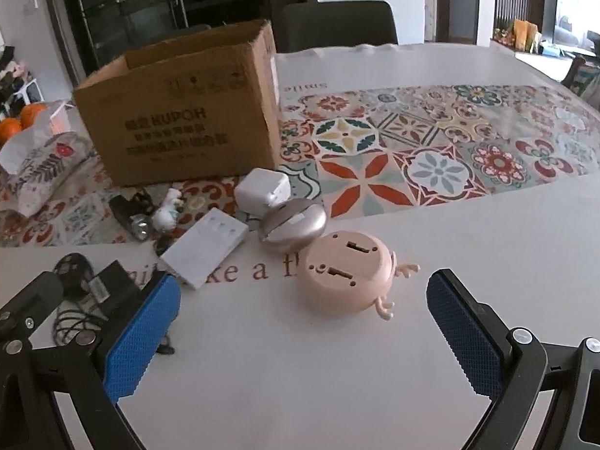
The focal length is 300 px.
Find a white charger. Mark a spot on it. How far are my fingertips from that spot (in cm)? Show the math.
Where the fingertips would meet: pixel (304, 269), depth ≈ 12.9 cm
White charger: pixel (261, 190), depth ≈ 27.8 cm
Forward = object depth − fingertip depth = 27.8 − 12.9 = 14.9 cm
Right of the fingertips ≈ -3.9 cm
Down from the fingertips ≈ -3.3 cm
Straight-line distance = √(forward² + right² + down²) = √(14.9² + (-3.9)² + (-3.3)²) = 15.8 cm
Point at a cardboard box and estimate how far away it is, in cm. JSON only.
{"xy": [185, 107], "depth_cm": 27.6}
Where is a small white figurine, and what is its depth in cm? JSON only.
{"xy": [166, 215], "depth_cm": 27.4}
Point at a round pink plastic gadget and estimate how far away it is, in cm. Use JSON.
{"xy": [347, 269], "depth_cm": 19.6}
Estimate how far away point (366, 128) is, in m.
0.40
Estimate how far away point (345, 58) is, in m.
0.64
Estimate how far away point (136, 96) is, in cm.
26.6
